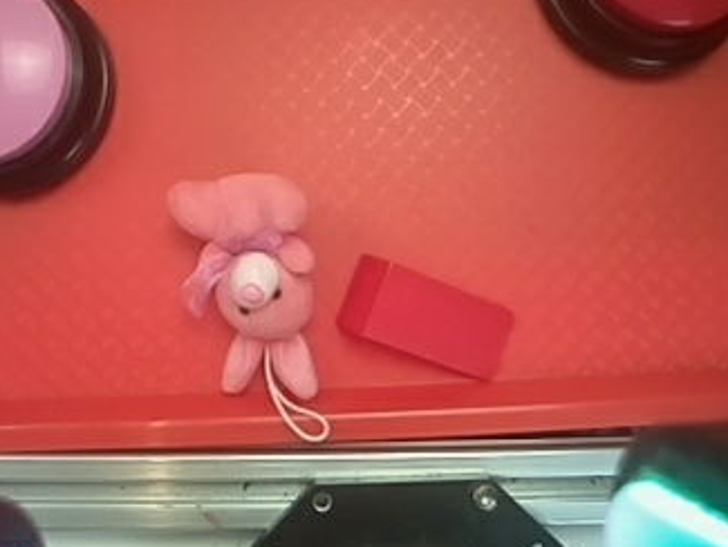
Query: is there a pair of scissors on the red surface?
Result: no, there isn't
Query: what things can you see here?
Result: a pink plush toy, a red block, two round domes with black rims, a red textured surface, a metal rail and a black plate
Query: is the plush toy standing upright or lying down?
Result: lying down
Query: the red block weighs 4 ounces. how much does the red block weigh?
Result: it weighs 4 ounces.
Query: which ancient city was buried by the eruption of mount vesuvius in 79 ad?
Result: pompeii
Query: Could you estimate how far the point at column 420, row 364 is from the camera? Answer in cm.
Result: 28.9
